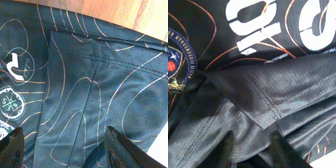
sideways and vertical correction to aim the gripper at the jersey at (102, 88)? No need to be exact. Reply in plain English.
To point right at the jersey at (102, 88), I need to shift 39 millimetres right and 3 millimetres up.

Looking down the gripper's axis, how far ahead of the tips is the jersey at (102, 88)? No need to be exact. Reply in plain English.
Counting only the direction the gripper points, the jersey at (102, 88) is ahead of the jaw tips by 63 millimetres.

